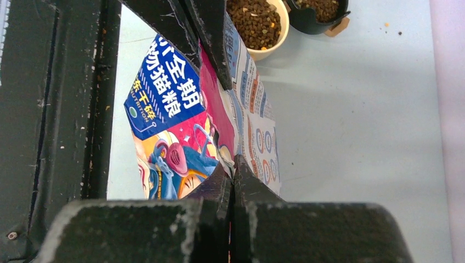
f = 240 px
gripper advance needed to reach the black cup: 35.4 cm
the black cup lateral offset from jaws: Right 12.5 cm
